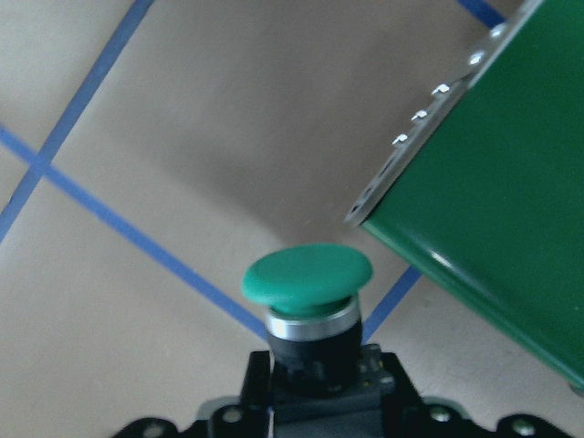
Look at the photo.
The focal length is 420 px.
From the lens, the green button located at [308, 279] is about 14.3 centimetres away.
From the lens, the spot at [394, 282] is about 27.7 centimetres away.
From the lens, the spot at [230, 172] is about 27.0 centimetres away.
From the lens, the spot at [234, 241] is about 27.7 centimetres away.
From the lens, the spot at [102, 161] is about 27.1 centimetres away.
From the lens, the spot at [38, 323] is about 29.0 centimetres away.
